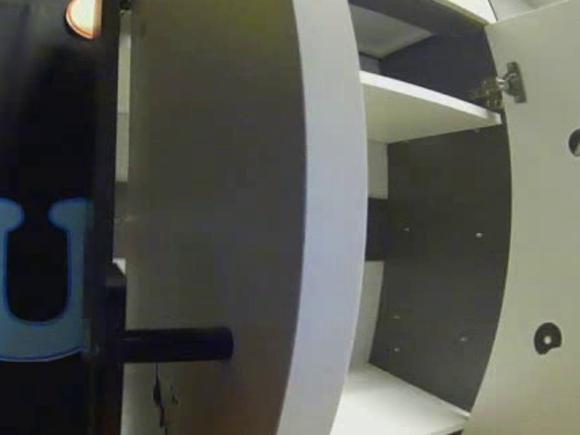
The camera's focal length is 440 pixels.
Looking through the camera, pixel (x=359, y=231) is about 8 cm away.
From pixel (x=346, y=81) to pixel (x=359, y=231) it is 3 cm.
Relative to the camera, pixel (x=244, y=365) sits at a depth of 9 cm.
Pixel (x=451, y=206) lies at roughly 21 cm from the camera.
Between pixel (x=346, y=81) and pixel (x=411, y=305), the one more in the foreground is pixel (x=346, y=81).
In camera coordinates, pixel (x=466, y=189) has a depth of 20 cm.
